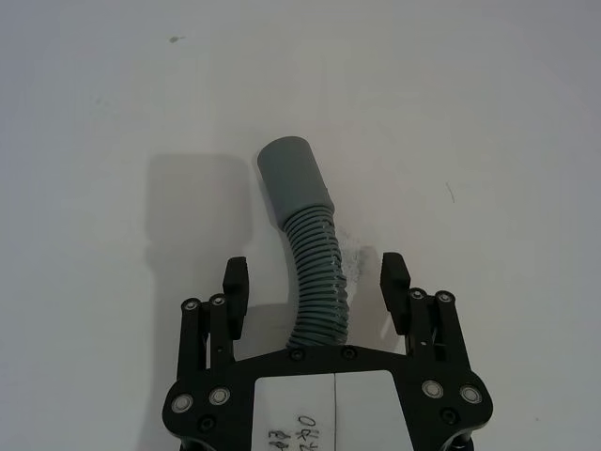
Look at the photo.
Relative to the camera, the spot at pixel (461, 96) sits at a depth of 9.0 inches.
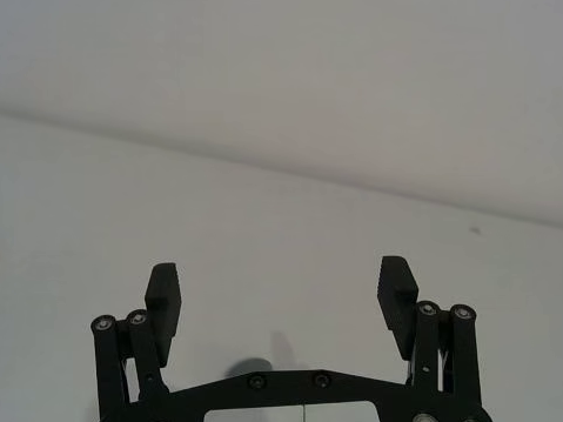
Relative to the camera, the spot at pixel (267, 381) sits at a depth of 4.6 inches.
